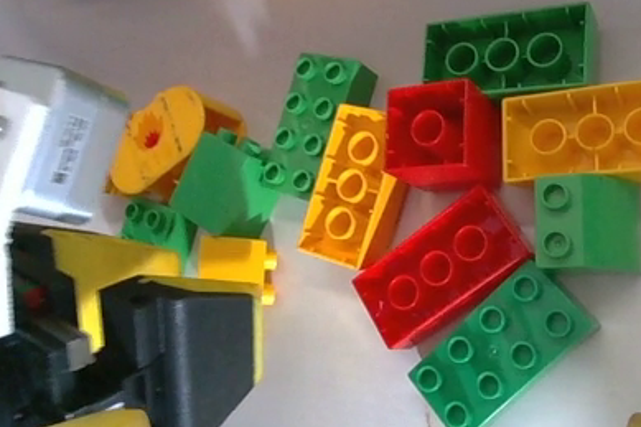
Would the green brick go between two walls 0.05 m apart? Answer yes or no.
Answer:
yes
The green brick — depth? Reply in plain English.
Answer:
It's about 0.226 m away.
